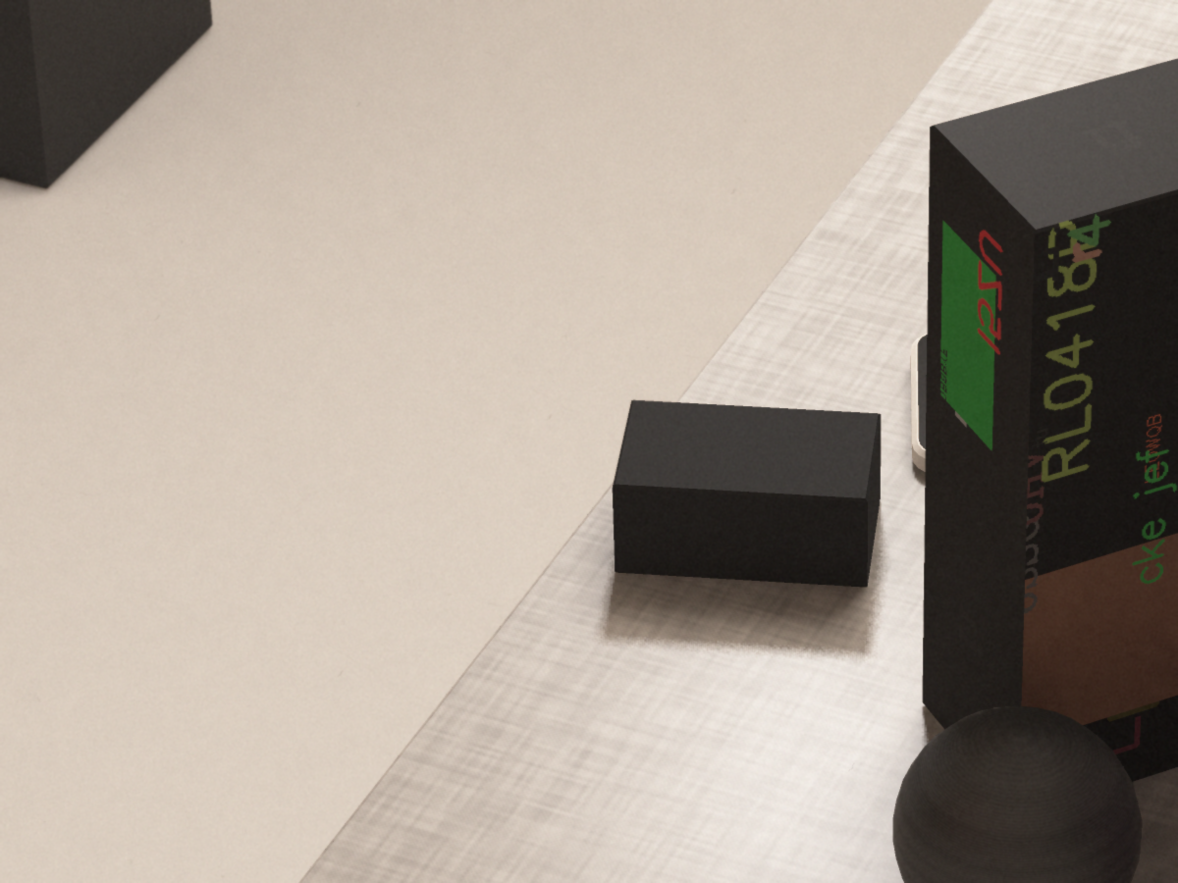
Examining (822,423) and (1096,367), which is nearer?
(1096,367)

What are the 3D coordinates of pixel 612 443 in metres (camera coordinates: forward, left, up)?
(2.850, -0.013, -0.001)

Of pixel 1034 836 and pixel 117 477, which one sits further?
pixel 117 477

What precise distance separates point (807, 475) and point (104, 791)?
1.16m

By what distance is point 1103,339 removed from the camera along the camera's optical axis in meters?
1.34

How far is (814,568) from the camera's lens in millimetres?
1514

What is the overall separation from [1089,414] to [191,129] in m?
1.82

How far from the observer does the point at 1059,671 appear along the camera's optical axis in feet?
4.60

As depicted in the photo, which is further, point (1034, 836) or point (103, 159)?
point (103, 159)

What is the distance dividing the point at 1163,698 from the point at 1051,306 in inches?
5.89

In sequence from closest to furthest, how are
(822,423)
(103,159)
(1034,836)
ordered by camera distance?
(1034,836)
(822,423)
(103,159)

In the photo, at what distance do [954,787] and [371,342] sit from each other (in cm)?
161.0

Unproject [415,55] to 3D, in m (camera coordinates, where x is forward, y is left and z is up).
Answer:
(3.192, 0.108, 0.241)

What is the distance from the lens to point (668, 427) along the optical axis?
153.0 centimetres

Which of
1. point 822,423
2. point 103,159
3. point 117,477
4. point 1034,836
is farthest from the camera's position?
point 103,159

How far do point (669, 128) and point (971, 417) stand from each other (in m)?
1.74

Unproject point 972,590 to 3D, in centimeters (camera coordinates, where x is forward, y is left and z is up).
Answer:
(141.4, -10.6, -4.1)

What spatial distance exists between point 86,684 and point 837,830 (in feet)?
4.28

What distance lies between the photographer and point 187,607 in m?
2.74

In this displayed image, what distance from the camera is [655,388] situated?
9.490 ft

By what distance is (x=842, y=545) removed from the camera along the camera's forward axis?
1508 millimetres

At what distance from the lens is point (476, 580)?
9.027 ft

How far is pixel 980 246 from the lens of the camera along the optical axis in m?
1.35
